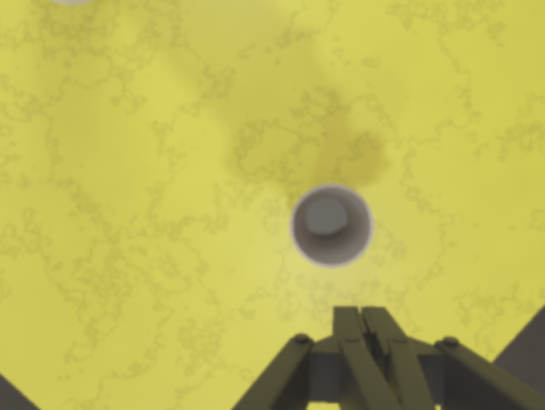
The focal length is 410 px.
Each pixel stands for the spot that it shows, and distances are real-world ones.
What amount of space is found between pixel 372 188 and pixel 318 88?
0.12 metres

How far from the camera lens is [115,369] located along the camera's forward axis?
461 millimetres

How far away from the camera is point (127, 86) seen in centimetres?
45.0

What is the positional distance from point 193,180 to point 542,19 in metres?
0.41

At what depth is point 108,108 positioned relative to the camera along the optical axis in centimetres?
45.2

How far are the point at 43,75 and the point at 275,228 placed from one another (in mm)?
296

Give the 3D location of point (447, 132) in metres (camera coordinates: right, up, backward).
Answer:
(0.186, 0.077, -0.422)

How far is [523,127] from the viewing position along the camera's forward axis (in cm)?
41.5

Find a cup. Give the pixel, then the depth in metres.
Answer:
(331, 226), 0.432 metres

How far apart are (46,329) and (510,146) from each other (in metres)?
0.53

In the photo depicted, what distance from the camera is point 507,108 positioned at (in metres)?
0.42

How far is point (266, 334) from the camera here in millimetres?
446

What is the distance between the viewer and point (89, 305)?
0.46 m

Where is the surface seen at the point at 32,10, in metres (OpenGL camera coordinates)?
(-0.254, 0.208, -0.456)

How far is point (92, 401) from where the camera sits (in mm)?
465
